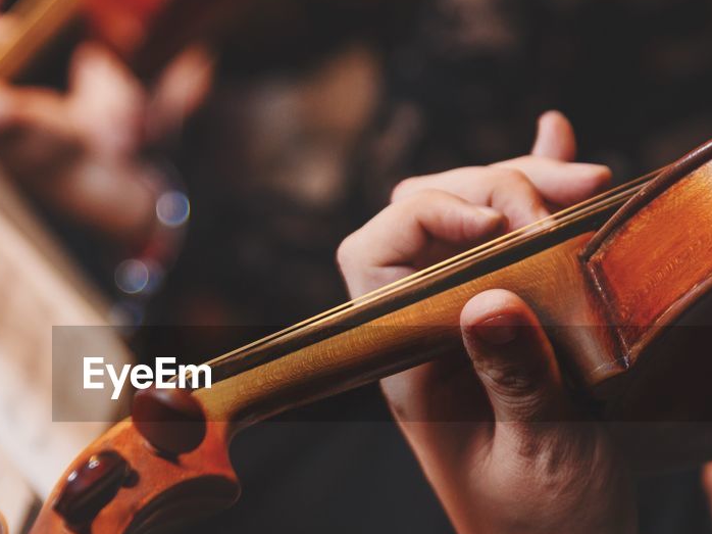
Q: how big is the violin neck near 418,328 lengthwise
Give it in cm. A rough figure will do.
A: 12 cm
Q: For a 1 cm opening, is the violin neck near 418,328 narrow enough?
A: nope
